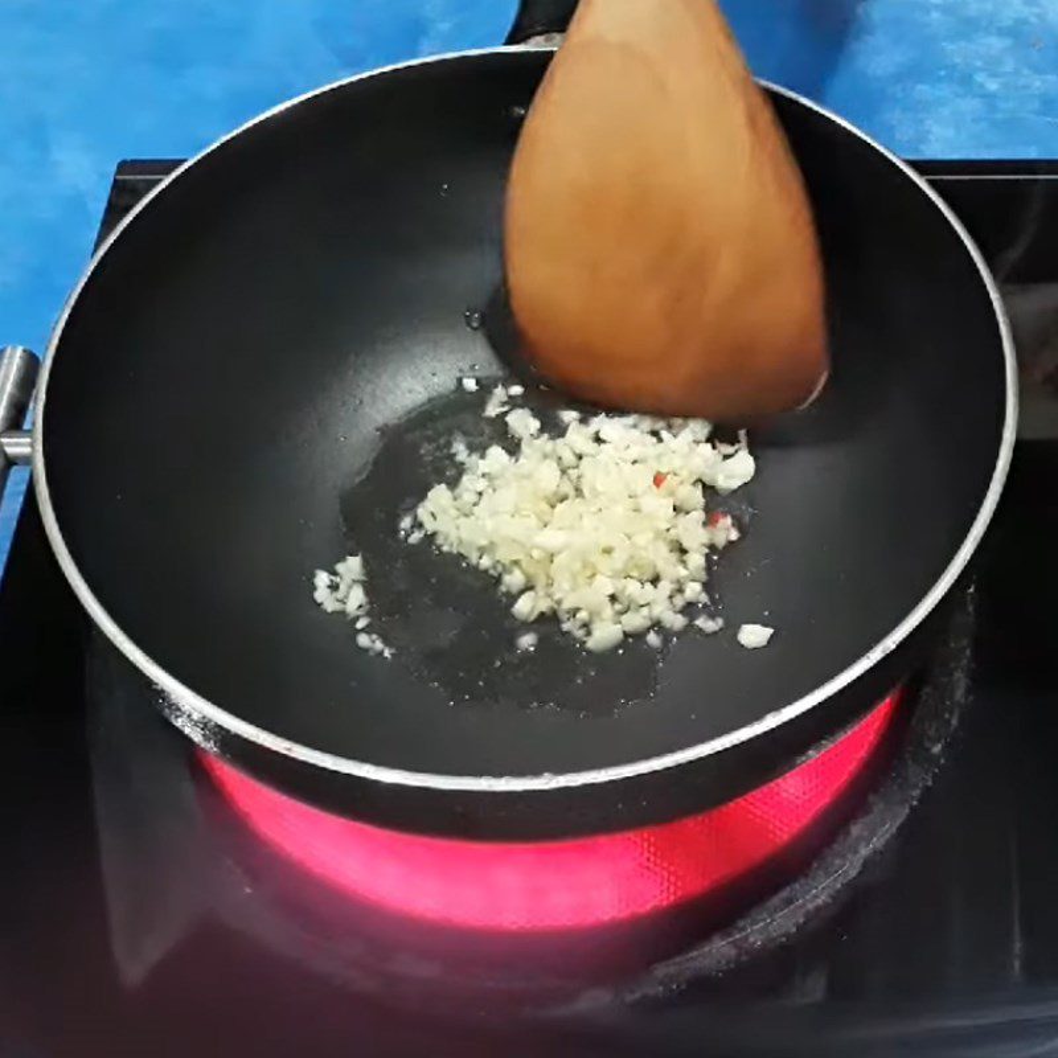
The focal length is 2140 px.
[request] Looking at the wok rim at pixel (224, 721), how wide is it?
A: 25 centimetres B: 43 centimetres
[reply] A
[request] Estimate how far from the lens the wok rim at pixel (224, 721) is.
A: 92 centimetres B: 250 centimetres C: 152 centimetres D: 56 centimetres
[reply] D
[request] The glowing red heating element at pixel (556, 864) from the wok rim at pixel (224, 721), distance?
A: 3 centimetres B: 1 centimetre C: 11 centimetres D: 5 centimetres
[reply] C
